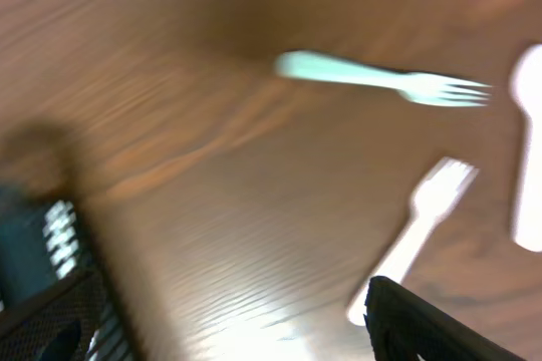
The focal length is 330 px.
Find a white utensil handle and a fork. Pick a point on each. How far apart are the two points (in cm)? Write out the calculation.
White utensil handle: at (393, 266), depth ≈ 28.0 cm
Fork: at (441, 189), depth ≈ 27.4 cm
Gap in the image plane ≈ 7.7 cm
Depth gap = 28.0 - 27.4 = 0.6 cm
Distance = √(gap in the image plane² + depth gap²) = √(7.7² + 0.6²) = 7.7 cm
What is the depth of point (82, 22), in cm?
31.5
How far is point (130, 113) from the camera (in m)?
0.31
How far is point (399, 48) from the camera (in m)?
0.28
